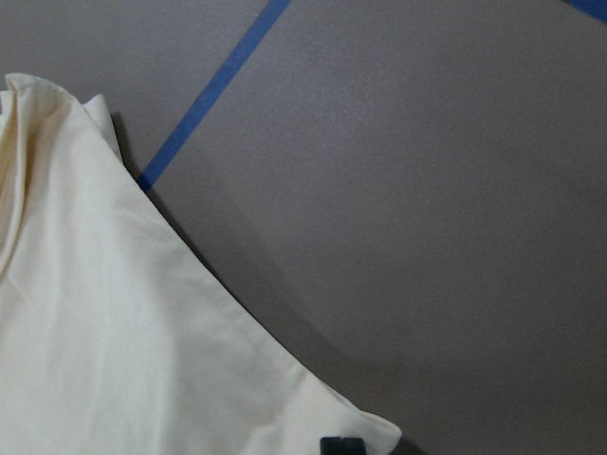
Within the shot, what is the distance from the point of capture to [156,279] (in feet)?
0.693

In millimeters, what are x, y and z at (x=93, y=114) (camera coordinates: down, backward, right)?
(-62, -242, -117)

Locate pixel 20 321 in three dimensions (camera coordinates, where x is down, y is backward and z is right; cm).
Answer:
(5.2, -23.7, -15.4)

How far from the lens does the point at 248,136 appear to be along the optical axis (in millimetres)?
216

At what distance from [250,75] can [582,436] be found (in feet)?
0.680

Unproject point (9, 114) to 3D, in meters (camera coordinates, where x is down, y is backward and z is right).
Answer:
(-0.060, -0.233, -0.157)

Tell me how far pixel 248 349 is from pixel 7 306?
0.488 feet

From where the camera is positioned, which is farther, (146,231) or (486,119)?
(146,231)

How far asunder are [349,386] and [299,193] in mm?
87

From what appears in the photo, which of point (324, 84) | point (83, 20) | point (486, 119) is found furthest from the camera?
point (83, 20)

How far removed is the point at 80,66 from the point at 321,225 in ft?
0.584

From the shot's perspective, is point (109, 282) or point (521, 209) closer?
point (521, 209)

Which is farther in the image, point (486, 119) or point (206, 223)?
point (206, 223)

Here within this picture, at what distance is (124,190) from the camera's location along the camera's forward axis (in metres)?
0.224

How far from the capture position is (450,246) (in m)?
0.179

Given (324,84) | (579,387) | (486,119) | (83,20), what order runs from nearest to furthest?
(579,387), (486,119), (324,84), (83,20)

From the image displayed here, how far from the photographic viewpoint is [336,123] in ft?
0.663

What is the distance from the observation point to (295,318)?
19.6 centimetres

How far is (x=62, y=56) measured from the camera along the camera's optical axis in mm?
263

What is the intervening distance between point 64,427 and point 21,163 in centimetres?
14.1

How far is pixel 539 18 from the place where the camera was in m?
0.180

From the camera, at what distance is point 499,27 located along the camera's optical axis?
185mm

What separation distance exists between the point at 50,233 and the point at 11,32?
0.480 feet
